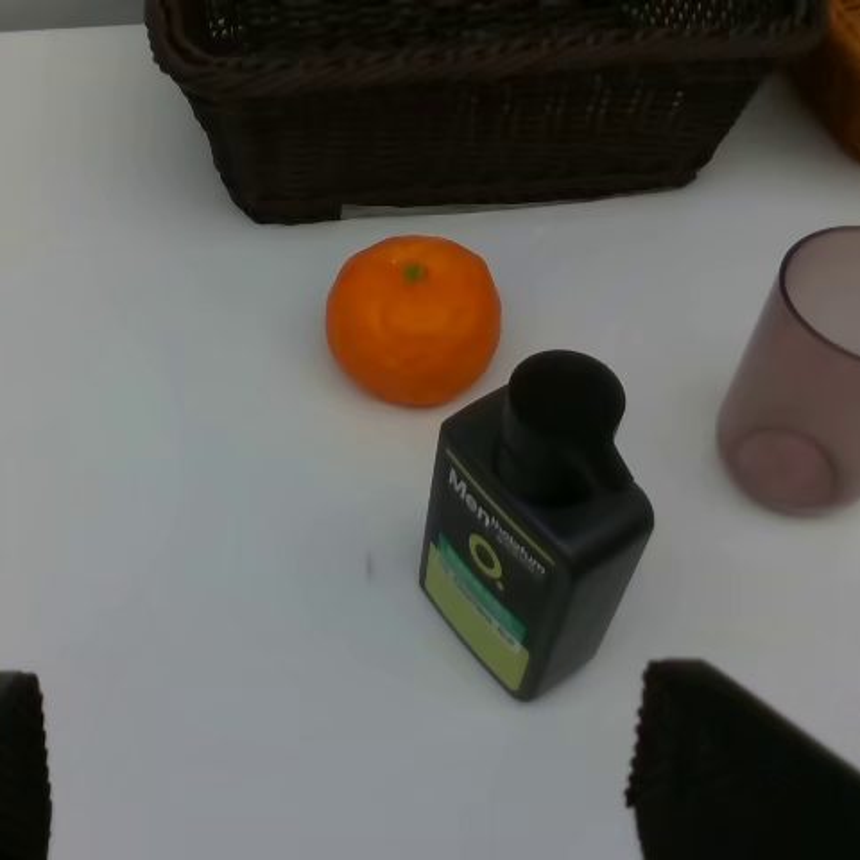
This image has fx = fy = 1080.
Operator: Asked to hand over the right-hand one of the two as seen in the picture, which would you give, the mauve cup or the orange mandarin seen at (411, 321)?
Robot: the mauve cup
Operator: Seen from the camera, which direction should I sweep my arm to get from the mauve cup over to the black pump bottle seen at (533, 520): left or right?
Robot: left
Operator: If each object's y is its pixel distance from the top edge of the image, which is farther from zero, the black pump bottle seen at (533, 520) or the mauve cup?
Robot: the black pump bottle
